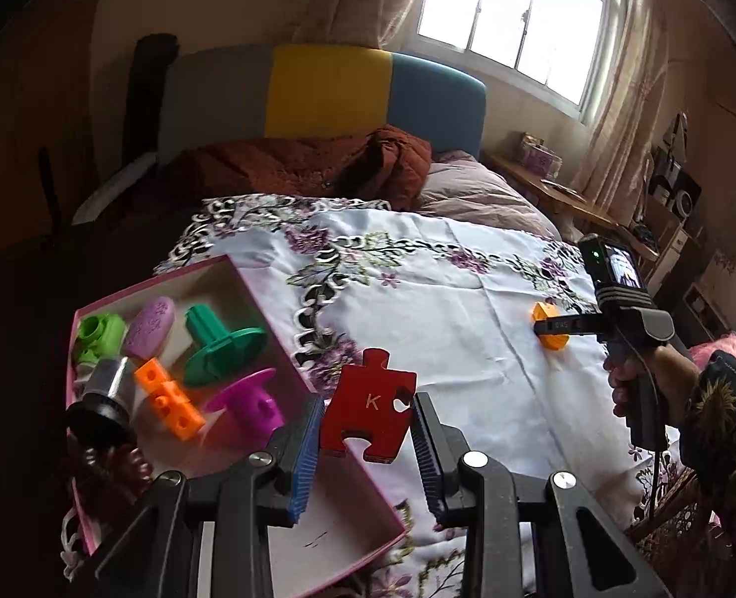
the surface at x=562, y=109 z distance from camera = 47 inches
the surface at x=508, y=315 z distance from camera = 14 inches
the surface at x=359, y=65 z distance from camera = 31 inches
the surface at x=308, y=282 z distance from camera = 14 inches
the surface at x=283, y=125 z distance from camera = 32 inches
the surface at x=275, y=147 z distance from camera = 30 inches
